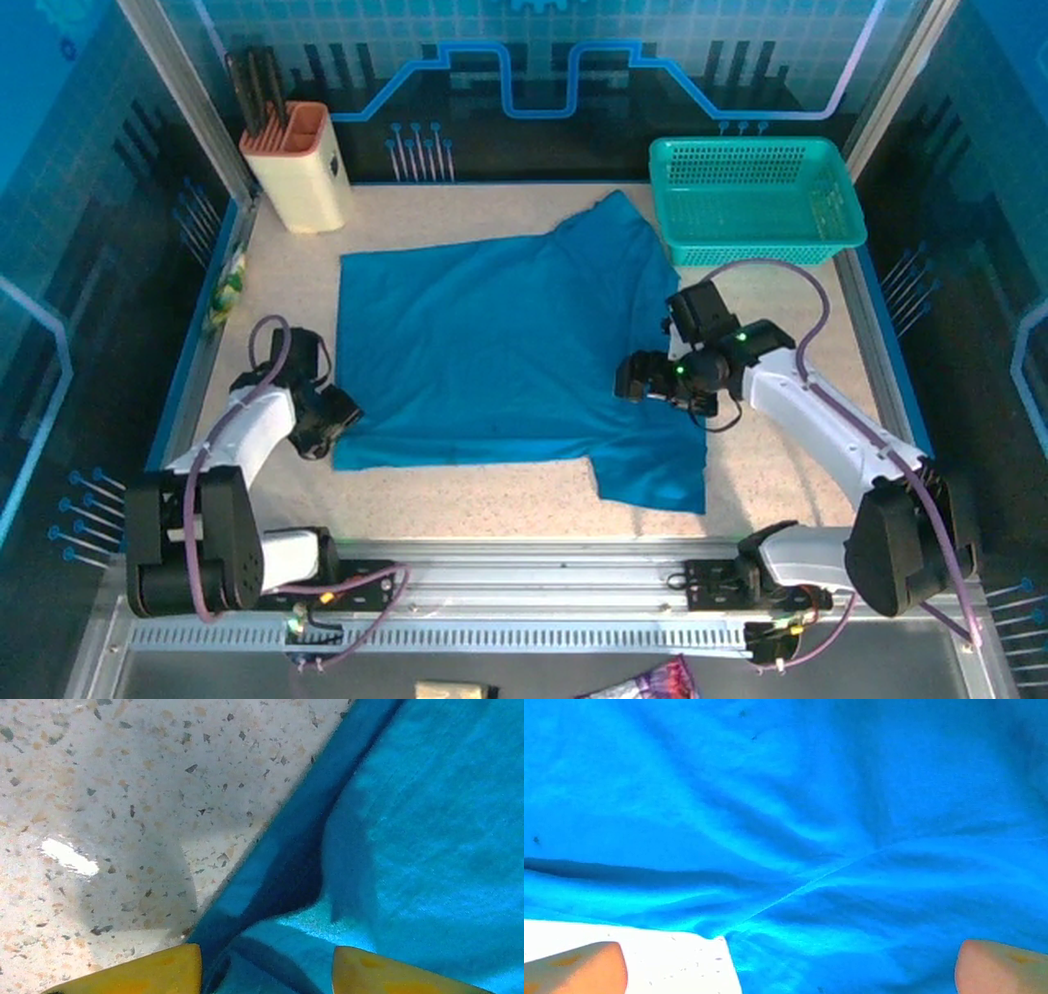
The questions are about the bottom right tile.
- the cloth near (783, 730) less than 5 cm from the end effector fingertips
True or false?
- False
